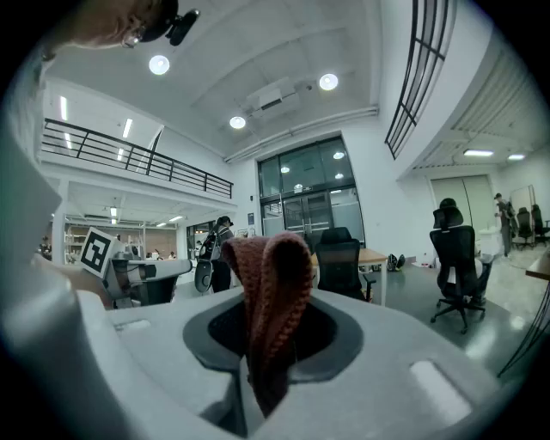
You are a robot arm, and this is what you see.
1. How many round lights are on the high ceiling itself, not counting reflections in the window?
There are three round lights on the high ceiling.
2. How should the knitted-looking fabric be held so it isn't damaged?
Grip it gently and avoid pulling or snagging it.
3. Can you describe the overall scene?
This is a wide fisheye view of a bright indoor workspace with white walls, a high ceiling and railed upper levels. A gripper in the foreground is holding a folded reddish-brown piece of fabric. Office chairs, a table and a few people can be seen in the room behind it.
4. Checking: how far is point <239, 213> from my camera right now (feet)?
16.6 ft.
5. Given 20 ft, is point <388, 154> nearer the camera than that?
Yes.
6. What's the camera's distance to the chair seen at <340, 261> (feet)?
4.4 ft.
